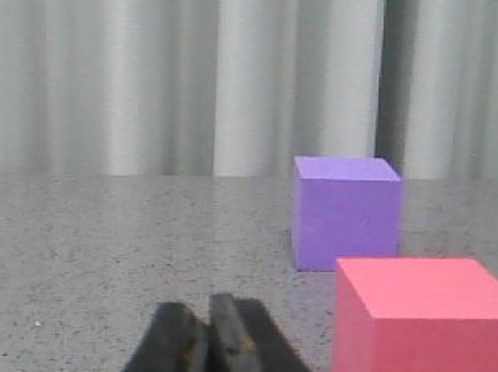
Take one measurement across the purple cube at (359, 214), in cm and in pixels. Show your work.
Actual span ≈ 6.5 cm
Opposite edges: (294, 213), (400, 215)
Apparent span = √((400 − 294)² + (215 − 213)²) = 106 px
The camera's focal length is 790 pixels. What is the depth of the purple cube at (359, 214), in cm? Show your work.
Distance from the camera = focal length × actual span ÷ apparent span = 790 × 6.5 ÷ 106 = 48.4 cm
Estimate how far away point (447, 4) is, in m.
0.70
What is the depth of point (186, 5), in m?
0.72
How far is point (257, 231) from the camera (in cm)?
57.0
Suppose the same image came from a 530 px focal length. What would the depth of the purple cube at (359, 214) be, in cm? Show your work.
Distance from the camera = focal length × actual span ÷ apparent span = 530 × 6.5 ÷ 106 = 32.5 cm
